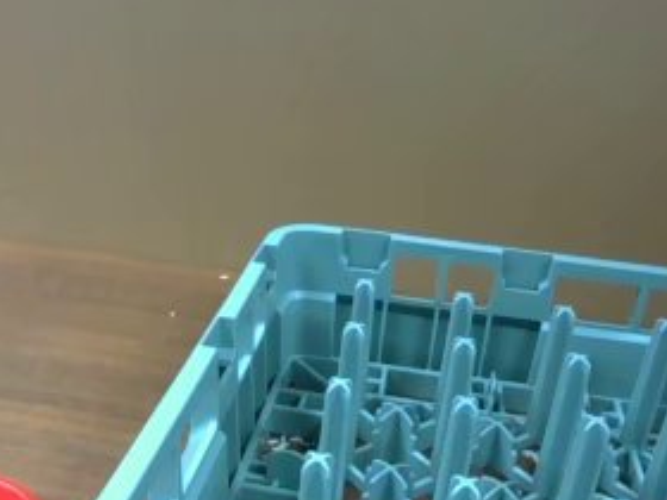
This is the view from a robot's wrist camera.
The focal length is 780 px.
Find the distance between pixel (32, 484) and pixel (613, 10).
A. 470 millimeters
B. 246 millimeters
A
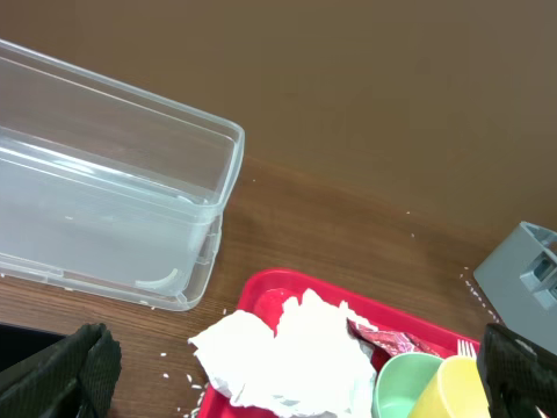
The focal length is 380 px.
Find the distance between pixel (294, 63) and pixel (494, 195).
A. 270 millimeters
B. 423 millimeters
B
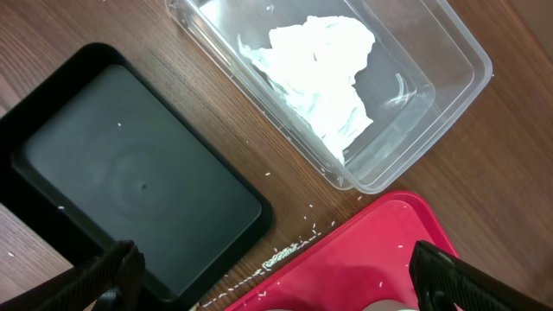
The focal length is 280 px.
Find the distance between pixel (498, 249) and pixel (537, 68).
A. 267 millimeters
B. 188 millimeters
A
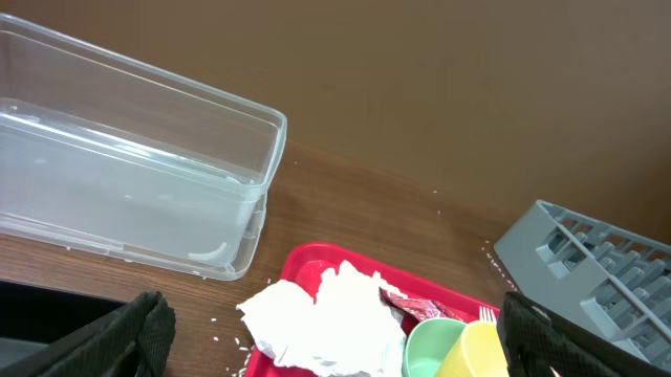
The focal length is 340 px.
Find the distance between pixel (482, 205) and pixel (192, 130).
A. 991 millimeters
B. 318 millimeters
C. 562 millimeters
D. 180 millimeters
C
